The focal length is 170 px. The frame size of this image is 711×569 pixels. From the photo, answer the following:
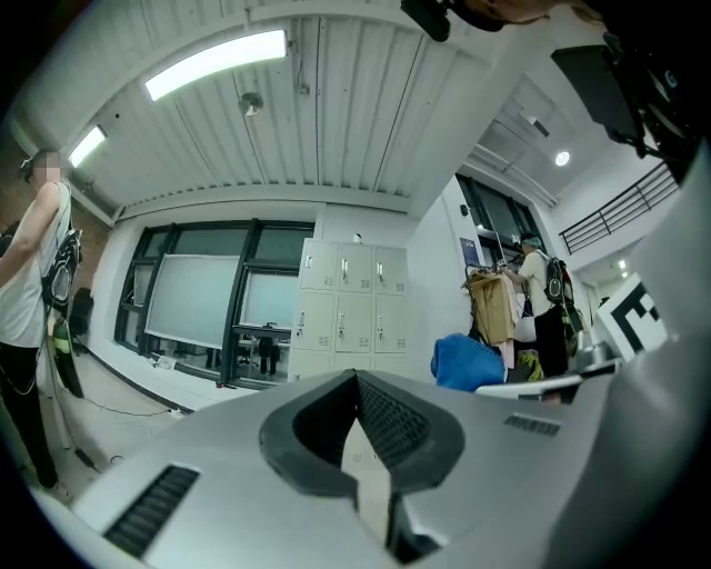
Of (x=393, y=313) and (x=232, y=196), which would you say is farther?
(x=232, y=196)

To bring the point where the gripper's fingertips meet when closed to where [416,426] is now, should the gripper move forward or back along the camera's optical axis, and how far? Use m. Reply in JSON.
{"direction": "back", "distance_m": 0.051}

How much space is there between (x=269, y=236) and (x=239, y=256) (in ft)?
1.716

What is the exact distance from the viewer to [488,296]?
153.8 cm

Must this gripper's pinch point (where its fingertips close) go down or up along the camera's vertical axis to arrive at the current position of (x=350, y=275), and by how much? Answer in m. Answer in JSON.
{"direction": "up", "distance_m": 0.148}

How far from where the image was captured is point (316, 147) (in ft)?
4.920

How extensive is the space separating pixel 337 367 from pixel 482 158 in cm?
531.1

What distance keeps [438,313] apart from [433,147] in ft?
5.790

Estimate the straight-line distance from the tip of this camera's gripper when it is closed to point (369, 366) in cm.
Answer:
117.7

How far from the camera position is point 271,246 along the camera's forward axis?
224.4cm

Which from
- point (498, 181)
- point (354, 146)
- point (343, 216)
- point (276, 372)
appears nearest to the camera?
point (354, 146)

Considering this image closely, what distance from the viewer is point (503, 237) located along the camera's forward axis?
280.7cm

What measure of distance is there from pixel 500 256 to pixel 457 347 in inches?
151.56

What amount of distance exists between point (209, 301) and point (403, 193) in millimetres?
3009

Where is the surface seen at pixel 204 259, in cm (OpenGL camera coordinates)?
(-219.1, 40.3, -197.5)

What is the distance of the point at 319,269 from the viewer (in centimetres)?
132.0

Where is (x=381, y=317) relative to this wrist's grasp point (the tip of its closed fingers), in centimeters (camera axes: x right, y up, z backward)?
(20.1, -18.2, -116.4)

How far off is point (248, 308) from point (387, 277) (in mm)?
1713

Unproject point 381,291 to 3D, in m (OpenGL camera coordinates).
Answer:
(0.218, -0.039, -1.335)

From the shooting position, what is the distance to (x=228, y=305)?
1.857 meters

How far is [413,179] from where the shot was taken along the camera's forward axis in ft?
6.039

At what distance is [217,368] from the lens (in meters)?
1.665

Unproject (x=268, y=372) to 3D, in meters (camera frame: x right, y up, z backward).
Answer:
(-1.020, -1.021, -1.742)

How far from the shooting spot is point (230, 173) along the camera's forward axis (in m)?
1.684

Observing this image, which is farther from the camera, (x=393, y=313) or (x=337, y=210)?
(x=337, y=210)

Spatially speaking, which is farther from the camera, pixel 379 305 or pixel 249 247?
pixel 249 247

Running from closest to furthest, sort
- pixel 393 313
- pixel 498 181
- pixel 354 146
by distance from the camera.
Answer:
1. pixel 393 313
2. pixel 354 146
3. pixel 498 181
